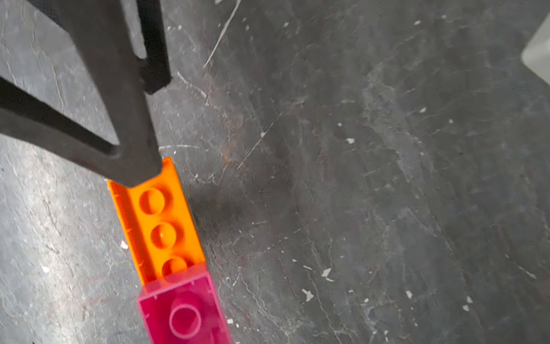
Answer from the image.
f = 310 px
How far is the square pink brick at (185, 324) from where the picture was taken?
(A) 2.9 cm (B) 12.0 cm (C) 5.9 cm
B

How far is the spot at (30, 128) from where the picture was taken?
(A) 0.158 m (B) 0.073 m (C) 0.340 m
B

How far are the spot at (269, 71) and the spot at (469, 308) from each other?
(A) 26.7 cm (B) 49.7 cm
A

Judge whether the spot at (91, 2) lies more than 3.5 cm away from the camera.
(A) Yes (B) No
A

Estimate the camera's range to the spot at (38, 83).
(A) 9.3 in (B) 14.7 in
A

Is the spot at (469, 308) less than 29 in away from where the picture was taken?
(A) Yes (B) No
A

